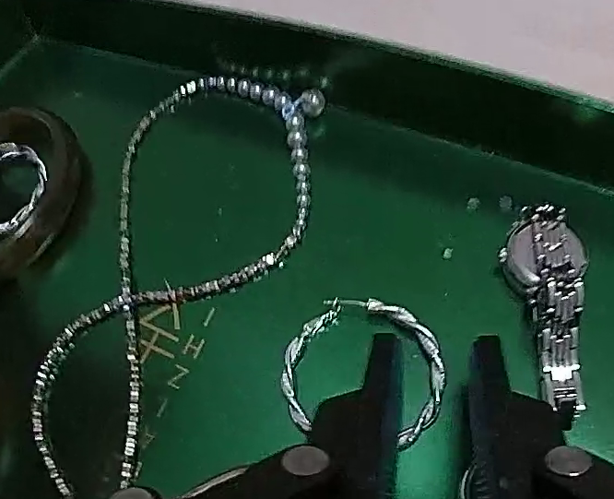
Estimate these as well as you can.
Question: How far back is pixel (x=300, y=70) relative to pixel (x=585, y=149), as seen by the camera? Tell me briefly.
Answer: Around 0.029 m deeper.

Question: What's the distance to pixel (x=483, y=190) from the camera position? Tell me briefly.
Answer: Maybe 0.162 m.

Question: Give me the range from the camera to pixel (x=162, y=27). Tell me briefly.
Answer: I'd say 0.192 m.

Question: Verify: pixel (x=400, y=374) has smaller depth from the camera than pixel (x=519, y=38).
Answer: yes

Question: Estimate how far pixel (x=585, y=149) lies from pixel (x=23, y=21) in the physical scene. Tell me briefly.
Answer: Roughly 0.238 m.

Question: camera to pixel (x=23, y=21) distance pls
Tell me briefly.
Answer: Looks like 0.223 m.

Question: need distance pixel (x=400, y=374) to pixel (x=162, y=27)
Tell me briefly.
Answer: Roughly 0.148 m.

